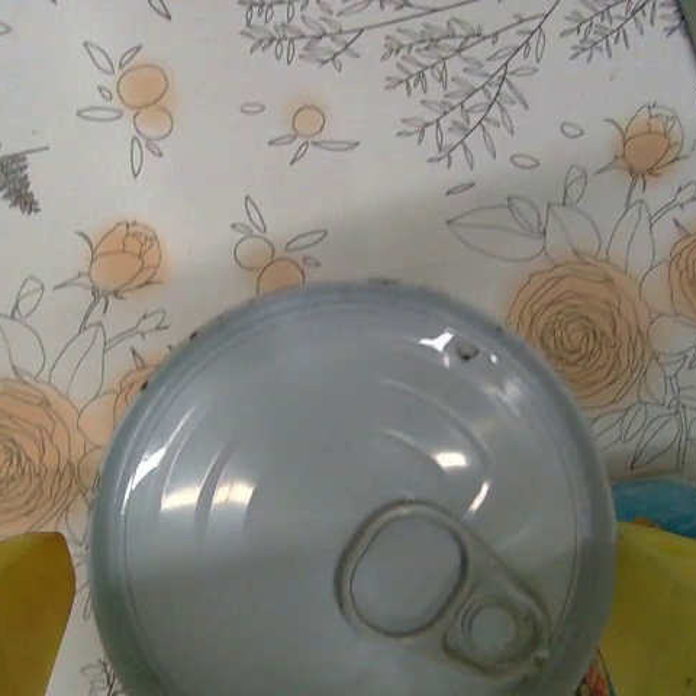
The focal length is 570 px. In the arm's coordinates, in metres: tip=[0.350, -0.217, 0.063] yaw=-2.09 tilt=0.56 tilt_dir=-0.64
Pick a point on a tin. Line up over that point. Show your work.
Tin: pixel (354, 493)
Where the gripper would land: (326, 555)
Error right in the picture ≈ 0.002 m
Error up in the picture ≈ 0.013 m
Picture right, in the arm's axes = (cos(yaw), sin(yaw)) = (cos(-2.09), sin(-2.09)) = (-0.496, -0.868)
Picture up, in the arm's axes = (-sin(yaw), cos(yaw)) = (0.868, -0.496)
Move = error right × picture right + error up × picture up = 0.002 × (-0.496, -0.868) + 0.013 × (0.868, -0.496) = (0.010, -0.008) m
New position = tip + move = (0.350, -0.217) + (0.010, -0.008) = (0.360, -0.225) m
Distance to move = √(0.010² + (-0.008)²) = 0.013 m
Already lined up (within 0.02 m)? 0.013 < 0.02, so yes
